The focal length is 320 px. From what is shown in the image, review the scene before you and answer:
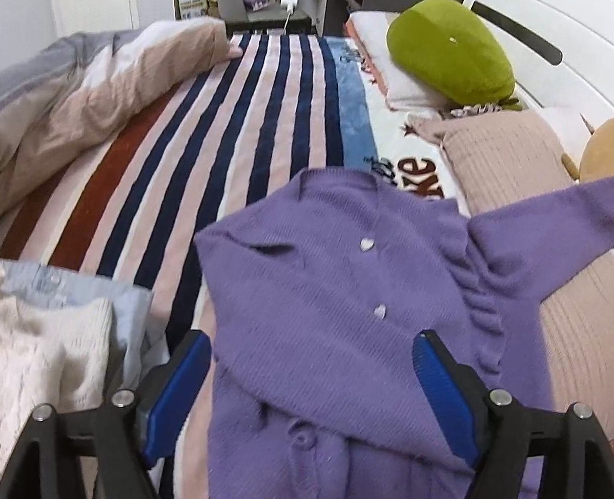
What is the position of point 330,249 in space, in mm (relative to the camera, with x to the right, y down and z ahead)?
(32, 0, 419)

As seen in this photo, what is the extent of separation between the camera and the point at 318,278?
379 millimetres

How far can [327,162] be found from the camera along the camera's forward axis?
0.548 meters

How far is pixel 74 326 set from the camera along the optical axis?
243mm

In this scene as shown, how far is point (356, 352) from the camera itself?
0.974 feet

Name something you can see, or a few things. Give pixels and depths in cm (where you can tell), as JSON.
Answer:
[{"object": "beige ribbed pillow", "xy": [596, 324]}, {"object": "purple knit cardigan", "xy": [334, 294], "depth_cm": 34.9}, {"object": "striped bed cover", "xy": [232, 119], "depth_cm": 61.5}, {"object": "green cushion", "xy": [452, 53], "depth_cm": 54.6}]

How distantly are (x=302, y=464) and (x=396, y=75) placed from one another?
2.716 feet

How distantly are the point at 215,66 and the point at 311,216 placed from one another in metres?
0.641

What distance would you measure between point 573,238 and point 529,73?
639 mm

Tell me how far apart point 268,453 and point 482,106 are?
0.740 meters

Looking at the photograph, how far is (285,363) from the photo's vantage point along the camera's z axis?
0.917ft

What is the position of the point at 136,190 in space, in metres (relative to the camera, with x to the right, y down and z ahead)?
(-0.295, -0.102, 0.478)

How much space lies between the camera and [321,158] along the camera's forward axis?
1.822 ft

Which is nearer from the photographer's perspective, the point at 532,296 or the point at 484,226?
the point at 532,296

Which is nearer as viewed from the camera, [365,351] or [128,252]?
[365,351]

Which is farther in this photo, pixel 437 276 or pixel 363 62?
pixel 363 62

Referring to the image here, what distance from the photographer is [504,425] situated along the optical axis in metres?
0.059

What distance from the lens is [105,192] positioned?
469mm
